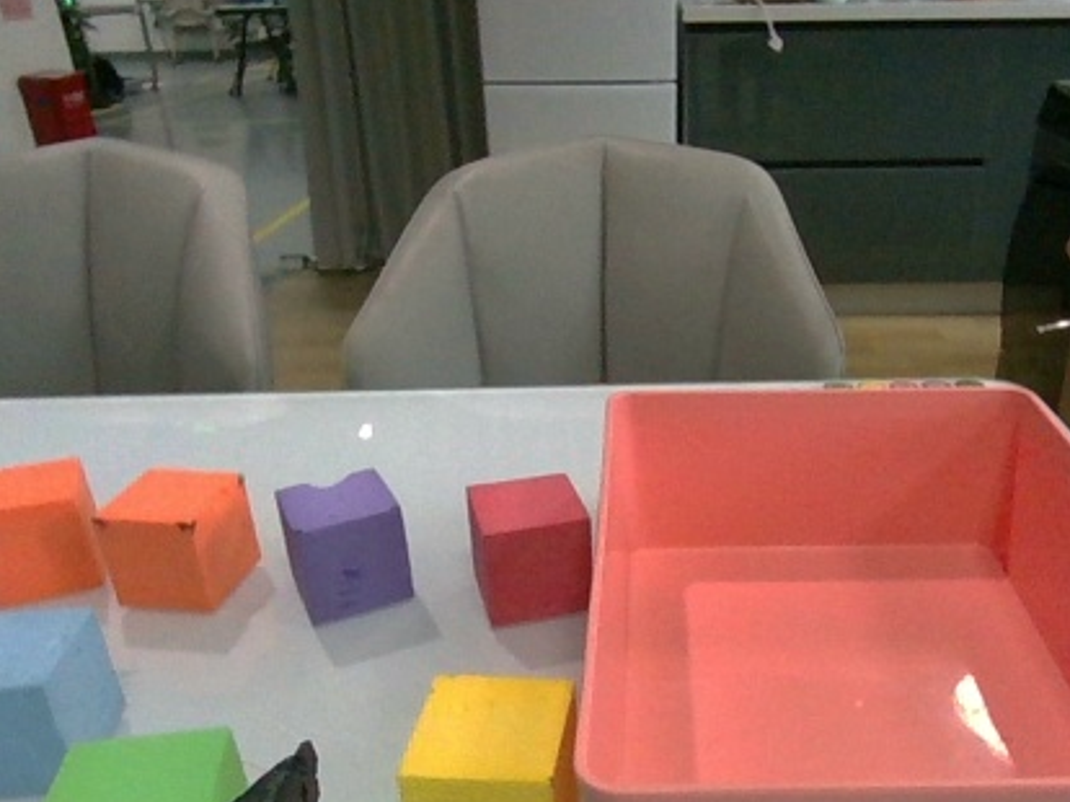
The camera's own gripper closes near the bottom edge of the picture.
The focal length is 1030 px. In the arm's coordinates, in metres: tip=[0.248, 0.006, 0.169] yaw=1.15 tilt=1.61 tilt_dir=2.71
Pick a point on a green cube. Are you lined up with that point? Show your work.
Green cube: pixel (127, 798)
Spot straight below the gripper: below the image
Gap right in the image: about -0.195 m
Gap up in the image: about 0.212 m
Image right, in the arm's axes = (cos(yaw), sin(yaw)) = (cos(1.15), sin(1.15)) = (0.408, 0.913)
Image up, in the arm's axes = (-sin(yaw), cos(yaw)) = (-0.913, 0.408)
Move = gap right * image right + gap up * image up = -0.195 * (0.408, 0.913) + 0.212 * (-0.913, 0.408) = (-0.273, -0.092) m
Goal = tip + move = (0.248, 0.006) + (-0.273, -0.092) = (-0.025, -0.086) m
Length of the move = sqrt((-0.273)^2 + (-0.092)^2) = 0.288 m
Lined up (within 0.02 m)? 0.288 >= 0.02, so no
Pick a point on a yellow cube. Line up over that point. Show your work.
Yellow cube: pixel (489, 785)
Spot straight below the gripper: below the image
Gap right in the image: about -0.062 m
Gap up in the image: about 0.218 m
Image right, in the arm's axes = (cos(yaw), sin(yaw)) = (cos(1.15), sin(1.15)) = (0.408, 0.913)
Image up, in the arm's axes = (-sin(yaw), cos(yaw)) = (-0.913, 0.408)
Move = gap right * image right + gap up * image up = -0.062 * (0.408, 0.913) + 0.218 * (-0.913, 0.408) = (-0.224, 0.032) m
Goal = tip + move = (0.248, 0.006) + (-0.224, 0.032) = (0.024, 0.038) m
Length of the move = sqrt((-0.224)^2 + 0.032^2) = 0.226 m
Already lined up (within 0.02 m)? 0.226 >= 0.02, so no
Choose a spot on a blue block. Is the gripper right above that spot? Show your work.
Blue block: pixel (24, 686)
Spot straight below the gripper: below the image
Gap right in the image: about -0.266 m
Gap up in the image: about 0.276 m
Image right, in the arm's axes = (cos(yaw), sin(yaw)) = (cos(1.15), sin(1.15)) = (0.408, 0.913)
Image up, in the arm's axes = (-sin(yaw), cos(yaw)) = (-0.913, 0.408)
Move = gap right * image right + gap up * image up = -0.266 * (0.408, 0.913) + 0.276 * (-0.913, 0.408) = (-0.361, -0.130) m
Goal = tip + move = (0.248, 0.006) + (-0.361, -0.130) = (-0.113, -0.124) m
Length of the move = sqrt((-0.361)^2 + (-0.130)^2) = 0.384 m
Lined up (within 0.02 m)? 0.384 >= 0.02, so no
